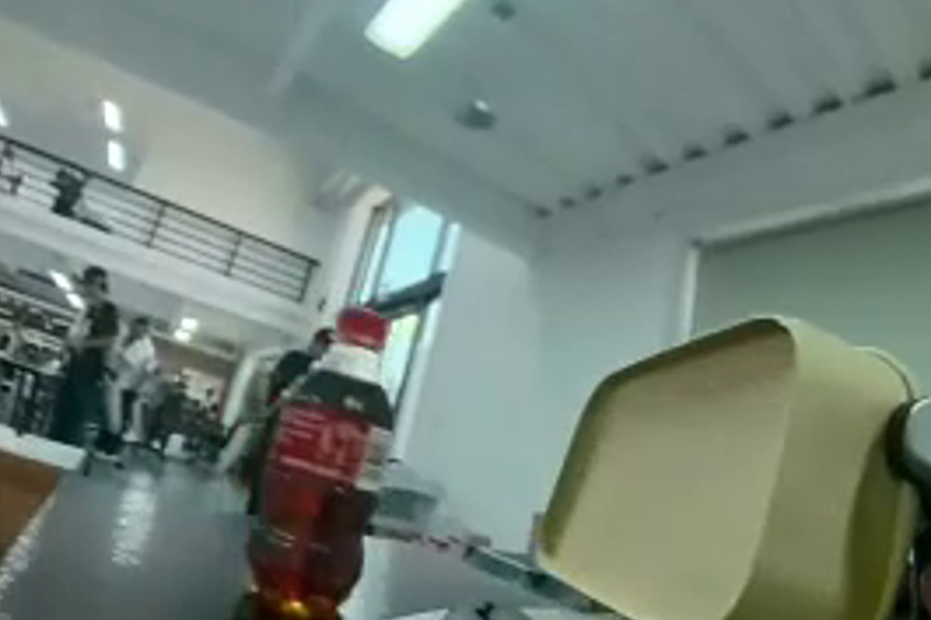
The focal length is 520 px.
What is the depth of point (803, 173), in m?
2.085
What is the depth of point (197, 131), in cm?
456.8
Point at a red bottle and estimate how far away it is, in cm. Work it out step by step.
Position in the image: (334, 418)
Edge pixels: (271, 450), (379, 478)
Apparent span = √((379 − 271)² + (478 − 450)²) = 112 px
True span ≈ 5.8 cm
Distance from the camera = focal length × true span / apparent span = 520 × 5.8 / 112 = 26.9 cm
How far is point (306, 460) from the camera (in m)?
0.257
